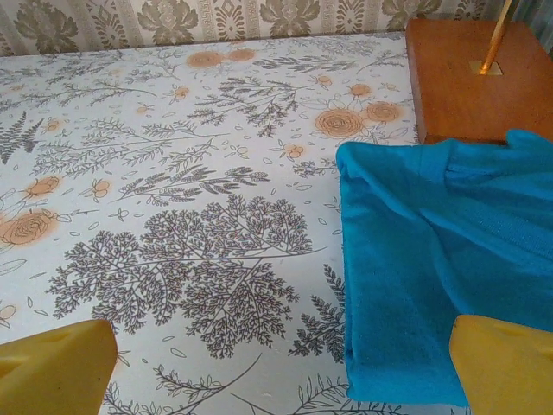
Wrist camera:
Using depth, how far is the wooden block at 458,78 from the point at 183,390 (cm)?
It comes to 31.5 centimetres.
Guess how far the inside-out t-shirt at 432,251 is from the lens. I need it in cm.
16.0 centimetres or so.
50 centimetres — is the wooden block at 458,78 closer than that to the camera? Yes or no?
Yes.
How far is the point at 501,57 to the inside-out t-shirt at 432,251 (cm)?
Looks like 25.8 centimetres.
